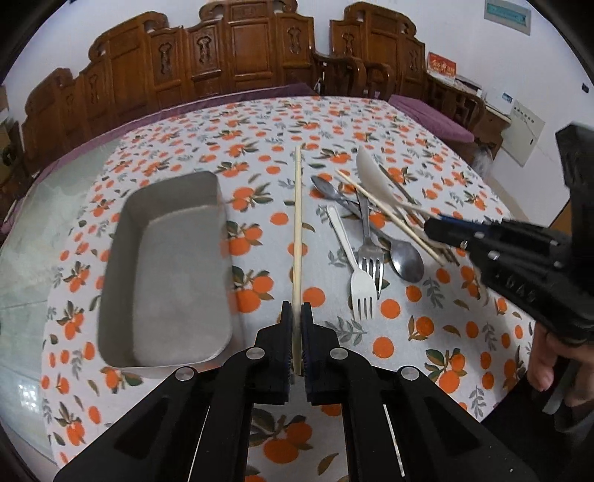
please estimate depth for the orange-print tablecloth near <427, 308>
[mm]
205 millimetres.

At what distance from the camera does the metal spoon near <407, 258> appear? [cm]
23.5 centimetres.

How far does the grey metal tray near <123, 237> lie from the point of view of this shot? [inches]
7.8 inches.

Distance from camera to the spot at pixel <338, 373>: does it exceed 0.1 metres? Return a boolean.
False

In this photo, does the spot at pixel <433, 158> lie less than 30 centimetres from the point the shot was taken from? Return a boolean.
False

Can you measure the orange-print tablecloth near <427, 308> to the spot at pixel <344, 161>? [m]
0.261 metres.

